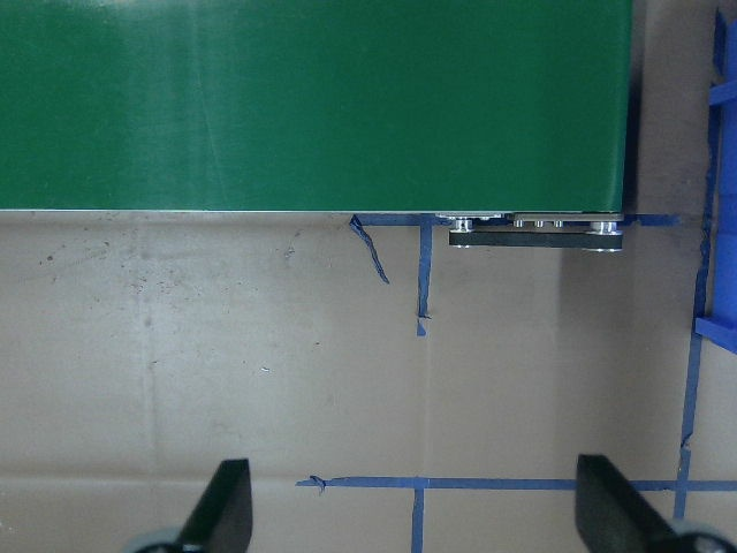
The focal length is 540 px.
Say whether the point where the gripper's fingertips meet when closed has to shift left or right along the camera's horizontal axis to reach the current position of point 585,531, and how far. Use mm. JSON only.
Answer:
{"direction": "right", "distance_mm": 44}

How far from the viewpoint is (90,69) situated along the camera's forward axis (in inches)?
15.01

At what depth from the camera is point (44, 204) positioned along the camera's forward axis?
0.39 m

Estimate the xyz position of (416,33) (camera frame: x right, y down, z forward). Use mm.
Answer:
(32, -169, 373)

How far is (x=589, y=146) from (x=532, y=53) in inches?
3.01

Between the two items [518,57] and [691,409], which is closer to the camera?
[518,57]

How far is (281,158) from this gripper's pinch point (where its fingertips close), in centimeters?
27.8

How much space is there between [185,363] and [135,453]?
0.329ft

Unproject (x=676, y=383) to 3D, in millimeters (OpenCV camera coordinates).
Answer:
(270, 94, 473)

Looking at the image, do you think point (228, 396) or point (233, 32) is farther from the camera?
point (228, 396)

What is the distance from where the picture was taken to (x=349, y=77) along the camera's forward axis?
1.241ft

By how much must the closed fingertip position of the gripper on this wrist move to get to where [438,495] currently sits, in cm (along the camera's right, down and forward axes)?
(5.0, 14.4, 33.2)

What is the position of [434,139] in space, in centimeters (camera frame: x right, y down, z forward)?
(4.6, -9.7, 38.2)

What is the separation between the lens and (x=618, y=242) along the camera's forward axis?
0.39 metres

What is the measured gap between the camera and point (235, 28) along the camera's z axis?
1.231ft

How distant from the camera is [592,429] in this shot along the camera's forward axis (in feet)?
1.58

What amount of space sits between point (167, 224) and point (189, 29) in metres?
0.16

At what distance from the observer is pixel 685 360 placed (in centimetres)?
47.0

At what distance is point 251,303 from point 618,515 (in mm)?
389

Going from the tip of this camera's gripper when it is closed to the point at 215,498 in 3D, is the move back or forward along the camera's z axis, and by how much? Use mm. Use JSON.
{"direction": "back", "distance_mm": 37}

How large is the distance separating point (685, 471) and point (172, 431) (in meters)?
0.47

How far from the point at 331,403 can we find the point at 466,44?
31.5 cm

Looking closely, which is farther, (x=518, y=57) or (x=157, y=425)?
(x=157, y=425)

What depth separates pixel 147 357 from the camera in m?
0.48

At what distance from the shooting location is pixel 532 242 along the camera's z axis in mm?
399
